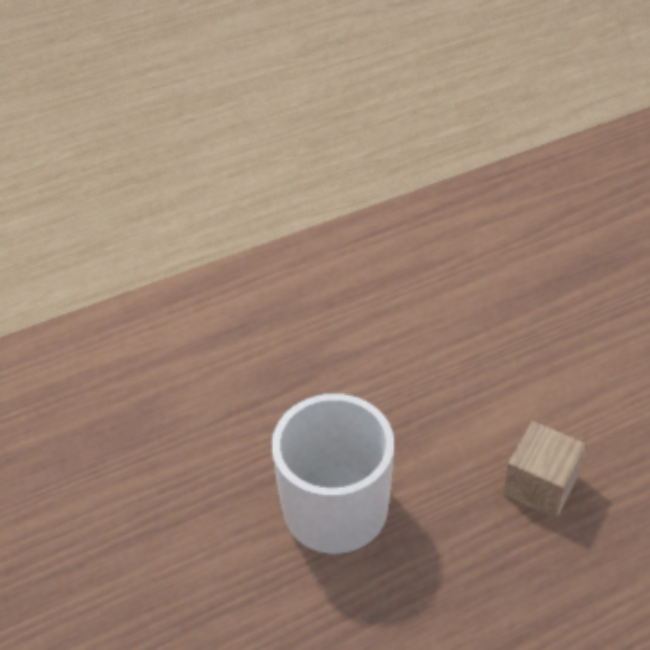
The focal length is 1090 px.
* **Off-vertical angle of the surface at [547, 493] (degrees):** 0 degrees
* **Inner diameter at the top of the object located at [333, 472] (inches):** 2.6 inches
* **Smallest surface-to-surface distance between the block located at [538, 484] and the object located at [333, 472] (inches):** 3.0 inches
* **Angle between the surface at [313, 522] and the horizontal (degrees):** 88 degrees
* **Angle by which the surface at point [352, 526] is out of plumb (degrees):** 2 degrees
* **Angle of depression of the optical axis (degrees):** 49 degrees
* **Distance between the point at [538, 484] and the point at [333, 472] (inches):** 5.5 inches
